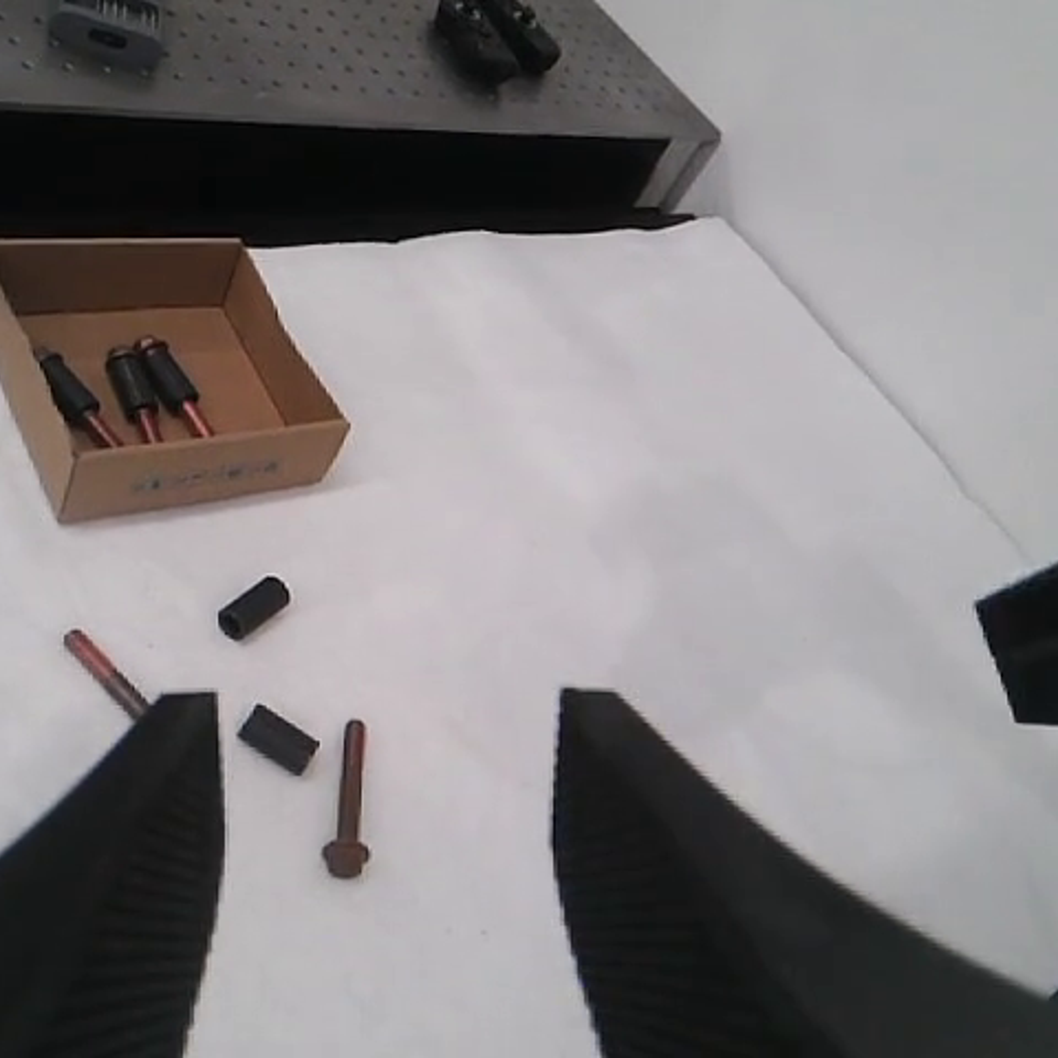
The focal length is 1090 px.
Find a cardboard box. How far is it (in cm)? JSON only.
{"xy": [78, 298], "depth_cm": 61.6}
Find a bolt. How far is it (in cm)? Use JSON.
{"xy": [347, 858], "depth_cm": 46.4}
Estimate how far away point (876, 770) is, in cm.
63.5
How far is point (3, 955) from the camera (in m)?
0.07
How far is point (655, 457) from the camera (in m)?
0.75
